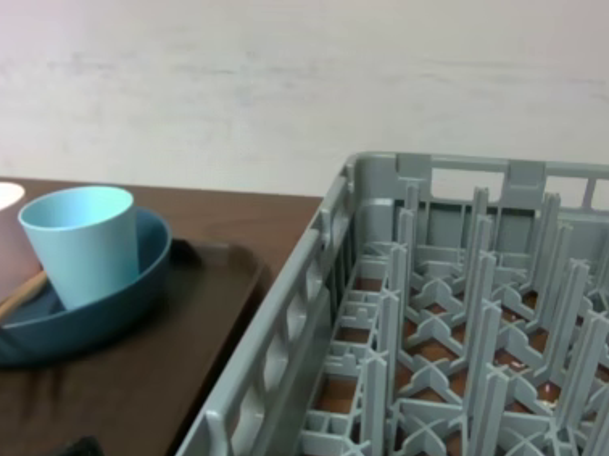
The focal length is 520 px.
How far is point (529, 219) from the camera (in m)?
0.455
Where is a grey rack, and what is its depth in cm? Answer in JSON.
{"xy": [482, 284], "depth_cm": 33.7}
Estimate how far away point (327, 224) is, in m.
0.358
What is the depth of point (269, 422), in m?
0.245
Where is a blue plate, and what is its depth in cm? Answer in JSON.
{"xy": [45, 332], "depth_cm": 33.7}
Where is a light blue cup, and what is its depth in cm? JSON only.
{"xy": [92, 263], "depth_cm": 36.1}
